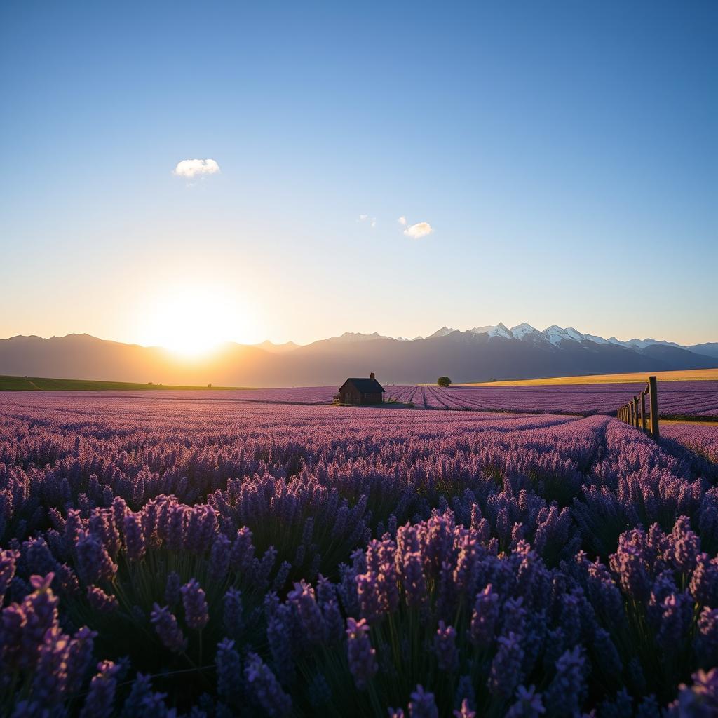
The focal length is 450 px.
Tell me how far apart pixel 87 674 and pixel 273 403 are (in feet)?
113

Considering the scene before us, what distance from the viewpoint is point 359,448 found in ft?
20.7

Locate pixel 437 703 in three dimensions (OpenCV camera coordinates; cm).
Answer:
(20, 89, 116)

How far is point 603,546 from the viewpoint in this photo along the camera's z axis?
290cm

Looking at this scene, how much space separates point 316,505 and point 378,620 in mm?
1675

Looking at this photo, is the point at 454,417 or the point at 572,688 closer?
the point at 572,688

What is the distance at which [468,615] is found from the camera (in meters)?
1.38

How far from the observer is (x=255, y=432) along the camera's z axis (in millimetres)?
8406

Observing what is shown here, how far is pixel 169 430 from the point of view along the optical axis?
28.1ft

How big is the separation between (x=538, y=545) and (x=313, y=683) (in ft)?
4.48

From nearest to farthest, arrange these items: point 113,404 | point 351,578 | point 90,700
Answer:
point 90,700 → point 351,578 → point 113,404

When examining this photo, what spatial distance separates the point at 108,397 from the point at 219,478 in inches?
1430

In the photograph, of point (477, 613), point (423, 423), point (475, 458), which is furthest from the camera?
point (423, 423)

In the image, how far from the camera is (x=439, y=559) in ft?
4.67

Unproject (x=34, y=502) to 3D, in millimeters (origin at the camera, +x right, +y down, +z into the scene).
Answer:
(-2283, 1007, 3170)

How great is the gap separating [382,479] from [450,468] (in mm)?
867

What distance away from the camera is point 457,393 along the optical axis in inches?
2472

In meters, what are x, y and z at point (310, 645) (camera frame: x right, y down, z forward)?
(-0.14, 0.84, 1.32)

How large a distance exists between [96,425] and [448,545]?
1007cm

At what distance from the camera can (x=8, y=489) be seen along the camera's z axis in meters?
2.88

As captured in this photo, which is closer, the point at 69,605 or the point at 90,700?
the point at 90,700

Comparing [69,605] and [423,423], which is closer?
[69,605]

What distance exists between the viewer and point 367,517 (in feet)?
9.30
